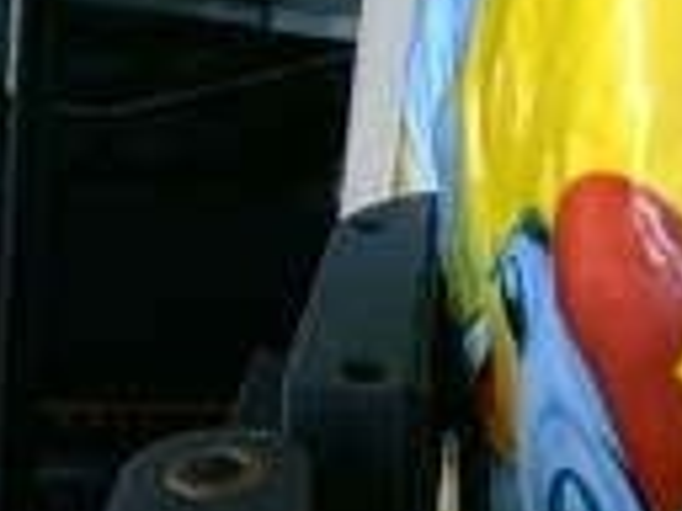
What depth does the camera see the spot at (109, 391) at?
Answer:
That's 1.96 m.
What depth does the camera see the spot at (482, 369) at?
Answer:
That's 0.09 m.
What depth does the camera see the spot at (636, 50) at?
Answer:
That's 0.06 m.
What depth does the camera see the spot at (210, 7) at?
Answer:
That's 1.67 m.
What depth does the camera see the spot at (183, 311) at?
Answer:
That's 1.90 m.
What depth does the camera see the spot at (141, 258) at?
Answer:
That's 1.83 m.
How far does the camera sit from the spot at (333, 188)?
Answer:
It's 2.14 m away.
